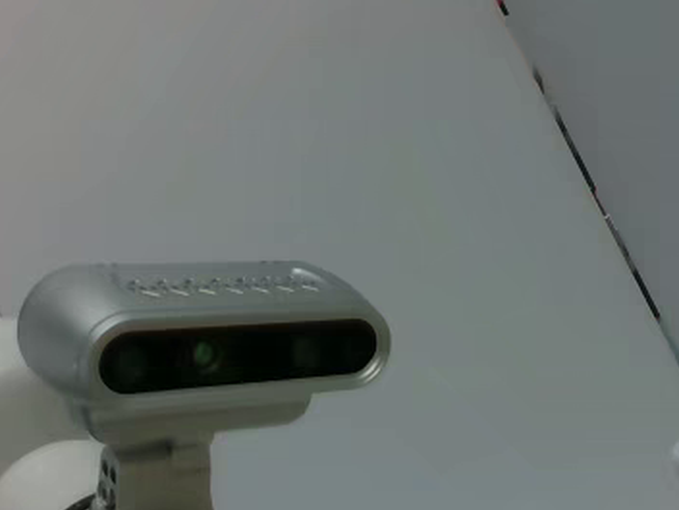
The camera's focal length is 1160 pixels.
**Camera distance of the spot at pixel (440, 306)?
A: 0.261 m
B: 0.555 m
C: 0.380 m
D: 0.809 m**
D: 0.809 m

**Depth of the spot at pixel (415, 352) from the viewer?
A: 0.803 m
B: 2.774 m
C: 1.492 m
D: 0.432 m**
A: 0.803 m

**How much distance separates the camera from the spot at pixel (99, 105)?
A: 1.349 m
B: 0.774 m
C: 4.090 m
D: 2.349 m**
B: 0.774 m

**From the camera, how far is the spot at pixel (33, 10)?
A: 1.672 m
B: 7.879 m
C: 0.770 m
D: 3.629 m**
C: 0.770 m

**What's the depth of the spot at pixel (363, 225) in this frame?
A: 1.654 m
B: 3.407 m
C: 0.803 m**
C: 0.803 m

